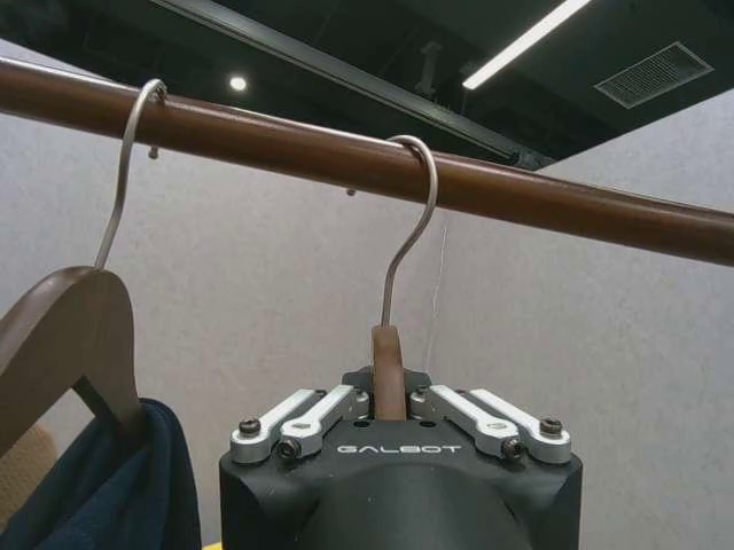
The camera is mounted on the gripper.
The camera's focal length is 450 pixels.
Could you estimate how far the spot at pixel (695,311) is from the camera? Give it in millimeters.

About 1084 millimeters

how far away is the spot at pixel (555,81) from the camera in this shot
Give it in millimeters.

About 3616 millimeters

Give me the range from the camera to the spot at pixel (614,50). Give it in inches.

About 124.3 inches

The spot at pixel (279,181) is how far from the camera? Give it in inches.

About 76.1 inches

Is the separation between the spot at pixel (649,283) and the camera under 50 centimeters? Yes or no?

No

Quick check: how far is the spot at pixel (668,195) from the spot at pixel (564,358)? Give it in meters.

About 0.554 meters

